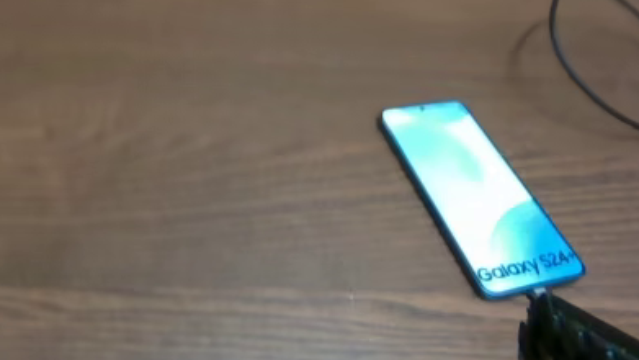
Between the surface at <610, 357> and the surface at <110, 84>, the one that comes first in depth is the surface at <610, 357>.
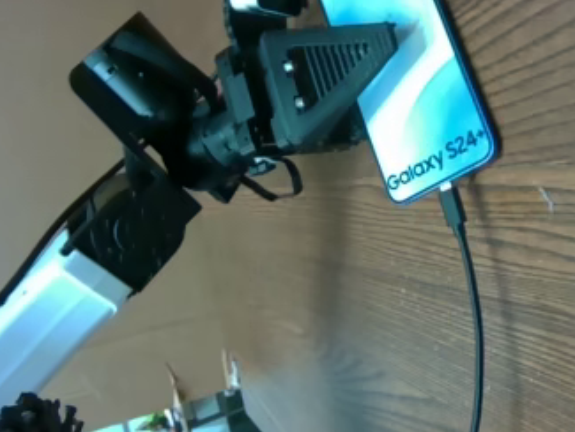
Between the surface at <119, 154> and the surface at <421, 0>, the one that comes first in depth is the surface at <421, 0>.
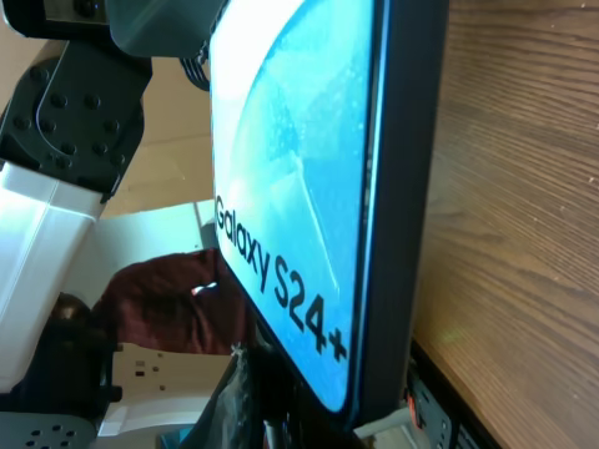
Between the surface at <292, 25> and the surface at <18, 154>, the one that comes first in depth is the surface at <292, 25>.
